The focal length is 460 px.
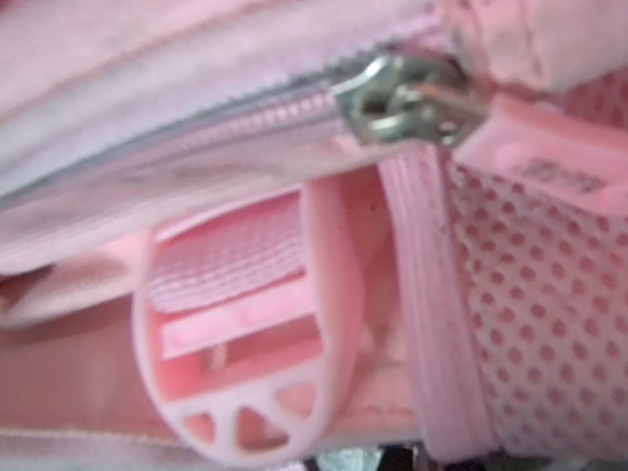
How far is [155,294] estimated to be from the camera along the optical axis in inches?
2.97

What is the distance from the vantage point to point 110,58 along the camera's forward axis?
59 millimetres

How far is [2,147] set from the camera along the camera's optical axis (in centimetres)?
7.1

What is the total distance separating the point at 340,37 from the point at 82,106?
34 mm

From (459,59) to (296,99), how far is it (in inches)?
0.74

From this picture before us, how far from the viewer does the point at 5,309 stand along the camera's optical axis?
97 mm

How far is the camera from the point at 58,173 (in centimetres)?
7.1

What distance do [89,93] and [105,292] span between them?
3.9cm

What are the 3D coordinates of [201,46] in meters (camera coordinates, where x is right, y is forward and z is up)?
(-0.012, 0.054, 0.020)

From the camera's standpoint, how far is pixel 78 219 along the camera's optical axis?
0.272 feet

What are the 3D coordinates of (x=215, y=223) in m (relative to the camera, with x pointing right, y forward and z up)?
(-0.013, 0.074, 0.002)

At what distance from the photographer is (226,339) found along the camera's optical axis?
0.234 ft

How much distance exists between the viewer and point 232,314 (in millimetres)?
70

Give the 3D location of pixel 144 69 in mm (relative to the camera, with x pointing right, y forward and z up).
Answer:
(-19, 58, 18)

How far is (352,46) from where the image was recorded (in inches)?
1.92
